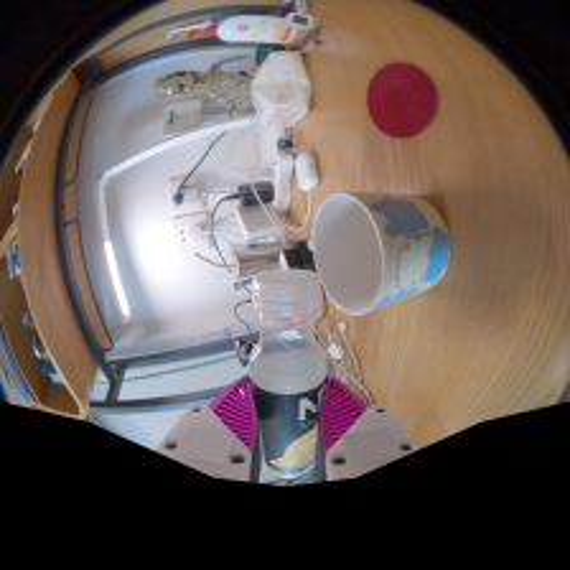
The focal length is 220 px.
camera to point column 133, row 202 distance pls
Approximately 22.4 centimetres.

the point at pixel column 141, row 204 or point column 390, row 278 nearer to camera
Point column 390, row 278, it seems.

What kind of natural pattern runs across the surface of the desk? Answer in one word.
Woodgrain

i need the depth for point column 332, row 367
Looks like 20.7 centimetres.

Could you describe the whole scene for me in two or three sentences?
A gripper with magenta pads holds a clear plastic bottle with a dark label over a wooden desk. A paper-style cup lies near it, along with a round red disc, and white cables, plugs and small boxes line the back of the desk. Behind them is a pale wall with outlets and a bright glow, framed by dark metal bars and wooden shelving.

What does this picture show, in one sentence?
It is a fisheye view of a robotic or hand-held gripper grasping a bottle at a cluttered wooden desk.

